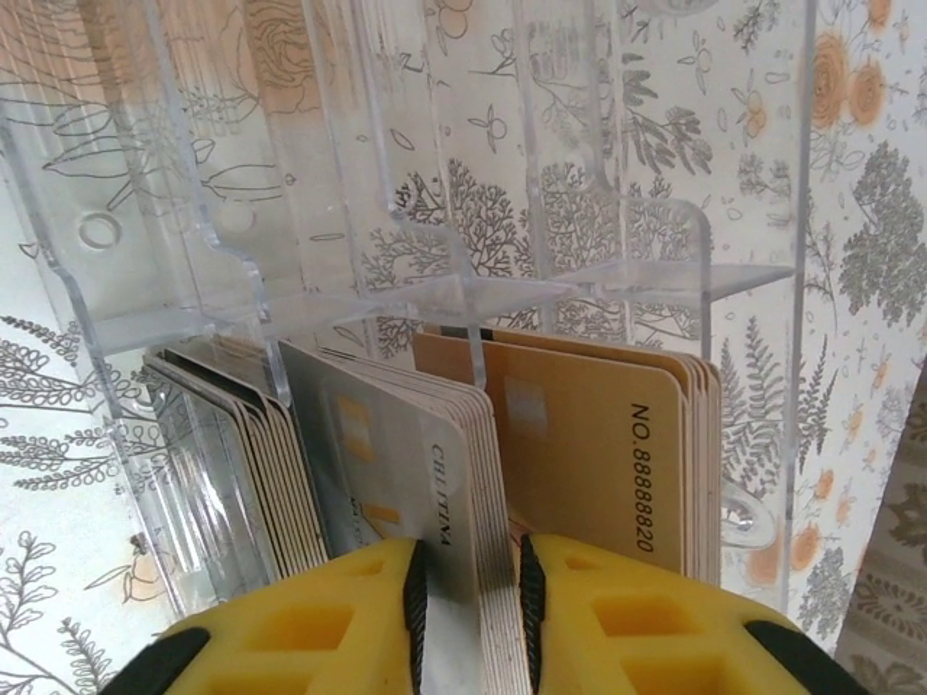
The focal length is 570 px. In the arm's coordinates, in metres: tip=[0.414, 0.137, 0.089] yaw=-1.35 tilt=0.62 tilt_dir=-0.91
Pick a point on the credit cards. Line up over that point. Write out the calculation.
Credit cards: at (435, 478)
Going straight down, the gripper lands at: (474, 562)
Offset right in the picture ≈ -0.007 m
Offset up in the picture ≈ 0.017 m
Picture right, in the arm's axes = (cos(yaw), sin(yaw)) = (cos(-1.35), sin(-1.35)) = (0.219, -0.976)
Picture up, in the arm's axes = (-sin(yaw), cos(yaw)) = (0.976, 0.219)
Move = offset right × picture right + offset up × picture up = -0.007 × (0.219, -0.976) + 0.017 × (0.976, 0.219) = (0.015, 0.011) m
Goal = tip + move = (0.414, 0.137) + (0.015, 0.011) = (0.429, 0.148) m
Distance to move = √(0.015² + 0.011²) = 0.019 m
Already lined up (within 0.02 m)? 0.019 < 0.02, so yes
